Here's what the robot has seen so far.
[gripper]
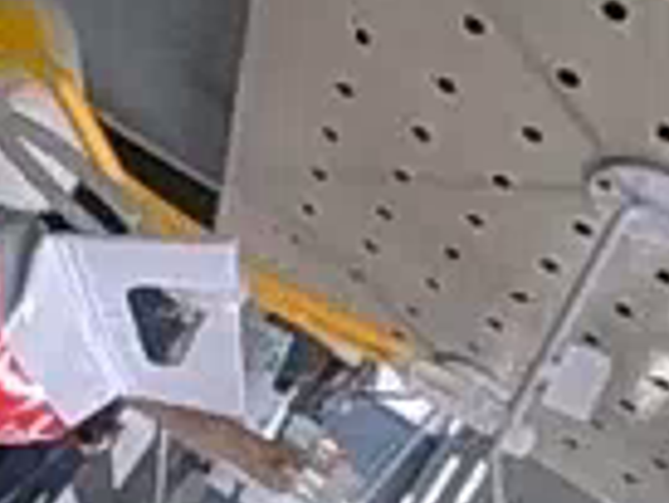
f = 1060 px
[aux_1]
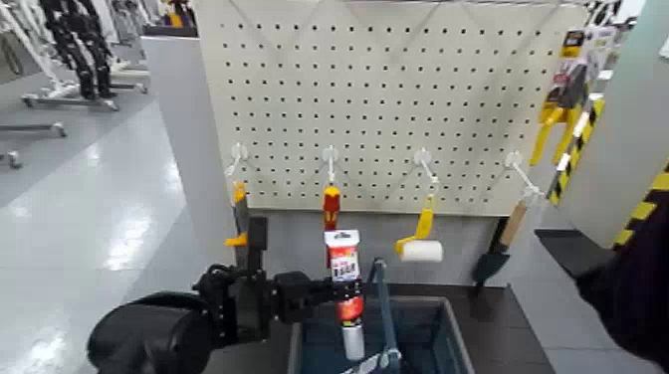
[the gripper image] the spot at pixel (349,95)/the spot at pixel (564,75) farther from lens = The spot at pixel (349,95).
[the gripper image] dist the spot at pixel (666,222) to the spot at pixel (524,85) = 5.7 centimetres.
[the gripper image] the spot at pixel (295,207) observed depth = 44.4 centimetres.
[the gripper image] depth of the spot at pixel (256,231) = 48.2 centimetres.
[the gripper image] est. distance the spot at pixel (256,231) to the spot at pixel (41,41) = 22.2 centimetres.
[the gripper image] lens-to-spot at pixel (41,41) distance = 26.8 centimetres.
